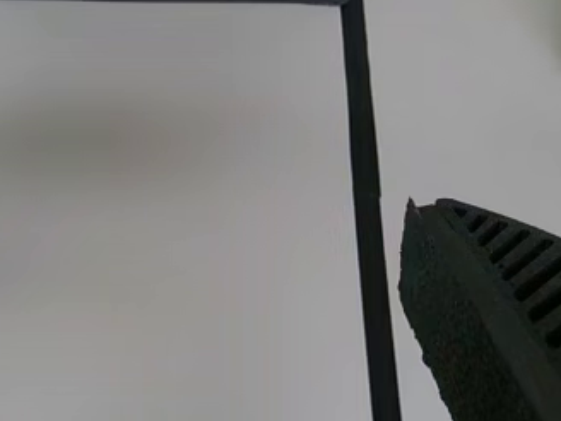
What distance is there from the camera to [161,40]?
50.8 cm

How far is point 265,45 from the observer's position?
0.515 m

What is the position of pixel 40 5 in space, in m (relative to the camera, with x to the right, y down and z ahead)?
(-0.190, -0.162, 0.510)

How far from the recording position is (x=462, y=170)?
1.610ft

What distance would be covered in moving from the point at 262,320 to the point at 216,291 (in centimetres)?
3.5

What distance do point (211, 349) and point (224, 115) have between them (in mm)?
169

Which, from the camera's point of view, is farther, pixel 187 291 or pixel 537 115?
pixel 537 115

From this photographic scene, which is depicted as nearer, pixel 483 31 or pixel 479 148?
pixel 479 148

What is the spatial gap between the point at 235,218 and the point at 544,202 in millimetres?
218

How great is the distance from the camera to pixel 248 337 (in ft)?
1.415

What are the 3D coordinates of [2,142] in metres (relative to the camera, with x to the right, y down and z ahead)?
(-0.199, -0.048, 0.464)

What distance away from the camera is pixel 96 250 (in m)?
0.442

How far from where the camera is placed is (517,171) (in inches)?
19.47

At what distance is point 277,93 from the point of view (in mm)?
500

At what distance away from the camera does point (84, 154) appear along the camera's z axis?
0.467m

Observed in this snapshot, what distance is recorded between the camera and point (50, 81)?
486mm

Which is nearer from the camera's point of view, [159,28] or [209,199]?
[209,199]

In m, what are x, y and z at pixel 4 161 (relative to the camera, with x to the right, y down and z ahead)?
(-0.195, -0.034, 0.459)

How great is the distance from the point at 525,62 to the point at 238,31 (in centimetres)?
22.4

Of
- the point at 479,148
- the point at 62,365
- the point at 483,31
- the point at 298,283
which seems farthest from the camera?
the point at 483,31

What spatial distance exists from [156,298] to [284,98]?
175mm

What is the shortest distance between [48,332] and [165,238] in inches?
3.78

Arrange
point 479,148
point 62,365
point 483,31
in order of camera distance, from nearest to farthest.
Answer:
point 62,365
point 479,148
point 483,31
